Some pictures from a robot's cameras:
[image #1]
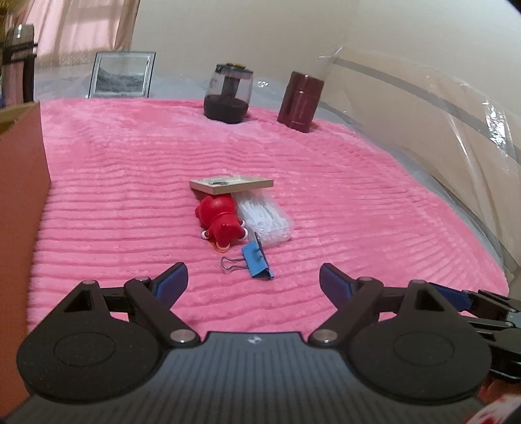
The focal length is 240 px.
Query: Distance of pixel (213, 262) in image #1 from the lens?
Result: Roughly 10 inches.
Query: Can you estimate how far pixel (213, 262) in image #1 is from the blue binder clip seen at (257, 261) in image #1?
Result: Looks like 2 inches.
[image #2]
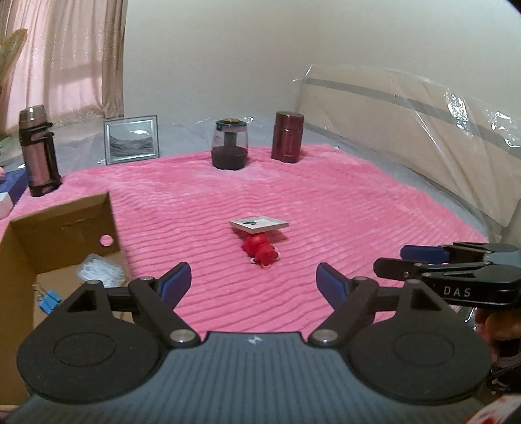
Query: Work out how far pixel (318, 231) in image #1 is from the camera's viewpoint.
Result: 13 inches from the camera.
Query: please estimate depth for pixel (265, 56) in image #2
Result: About 56 inches.
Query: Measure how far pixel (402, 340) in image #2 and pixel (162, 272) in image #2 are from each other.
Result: I get 16 inches.
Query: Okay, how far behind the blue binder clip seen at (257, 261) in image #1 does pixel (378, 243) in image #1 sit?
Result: The gap is 4 inches.
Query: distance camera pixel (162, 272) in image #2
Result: I'd estimate 15 inches.
